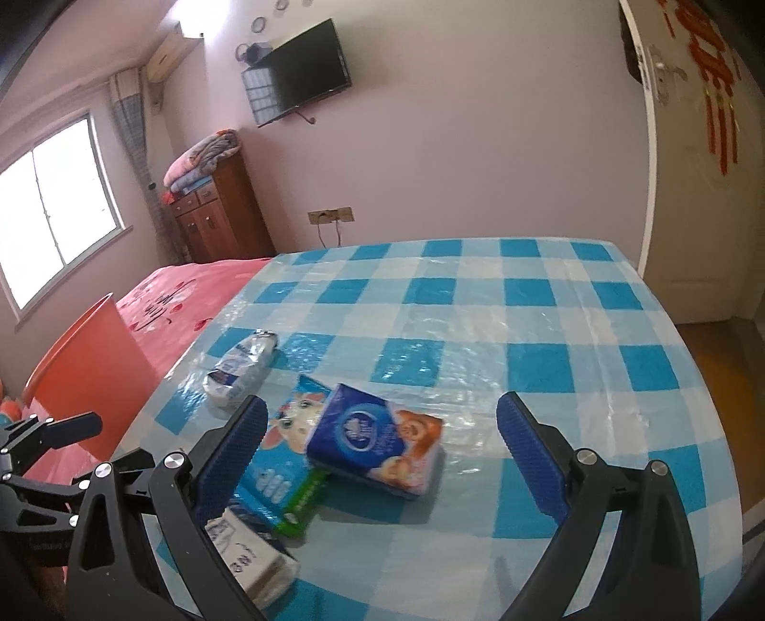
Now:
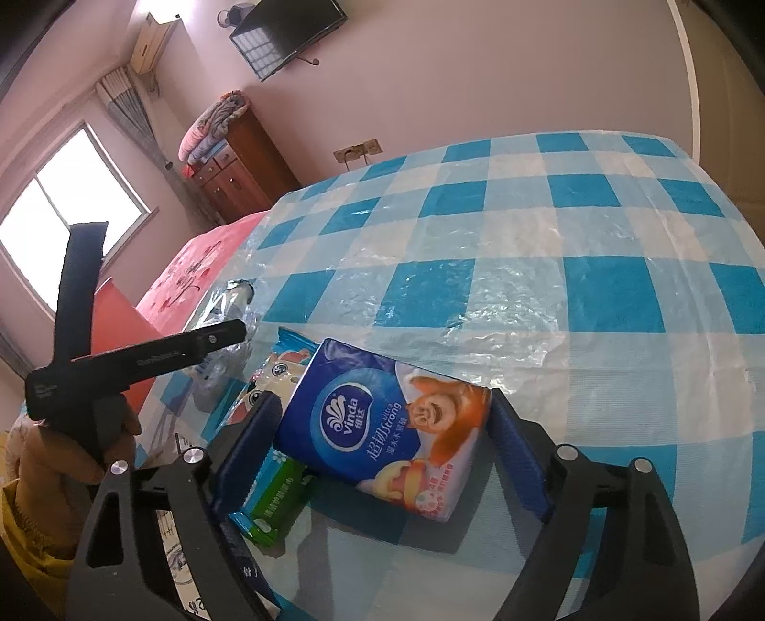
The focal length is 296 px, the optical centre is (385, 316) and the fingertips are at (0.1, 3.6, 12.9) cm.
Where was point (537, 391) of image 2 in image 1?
[486, 427]
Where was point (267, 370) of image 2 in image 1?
[293, 404]
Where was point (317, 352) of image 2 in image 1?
[333, 392]
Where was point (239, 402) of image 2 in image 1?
[271, 426]
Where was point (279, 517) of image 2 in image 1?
[303, 512]
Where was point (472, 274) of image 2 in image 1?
[441, 351]
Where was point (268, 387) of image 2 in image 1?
[297, 415]
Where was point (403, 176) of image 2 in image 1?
[388, 264]
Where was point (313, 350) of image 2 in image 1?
[328, 393]
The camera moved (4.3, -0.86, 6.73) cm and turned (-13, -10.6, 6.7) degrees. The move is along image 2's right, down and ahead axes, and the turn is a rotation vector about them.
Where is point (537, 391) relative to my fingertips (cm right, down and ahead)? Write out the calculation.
In image 1: (486, 427)
Lens distortion: too large to triangulate
Depth by eye ≈ 11.4 cm
Right of the camera ≈ 6.6 cm
Down from the camera ≈ 3.3 cm
From the fingertips = (right, down, depth) - fingertips = (6.6, 3.3, 11.4) - (0.1, 3.6, 12.9) = (6.5, -0.3, -1.5) cm
Between the fingers? no
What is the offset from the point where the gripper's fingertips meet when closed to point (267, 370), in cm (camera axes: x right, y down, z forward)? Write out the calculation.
In image 1: (293, 404)
Lens distortion: small
Without the rotation = (293, 404) rotated by (13, 10.6, -6.7) degrees = (359, 339)
Disparity in x = 359 - 267 = 92 px
Pixels from centre = 359 - 385 = -26 px
Depth = (focal length * move right - pixels from centre * move ahead) / disparity = (296 * 4.3 - (-26) * 6.73) / 92 = (1272.8 - (-174.98)) / 92 = 1447.78 / 92 = 15.7 cm
Right of the camera ≈ -6.8 cm
Down from the camera ≈ 3.1 cm
From the fingertips = (right, down, depth) - fingertips = (-6.8, 3.1, 15.7) - (0.1, 3.6, 12.9) = (-6.9, -0.5, 2.8) cm
Between the fingers? no
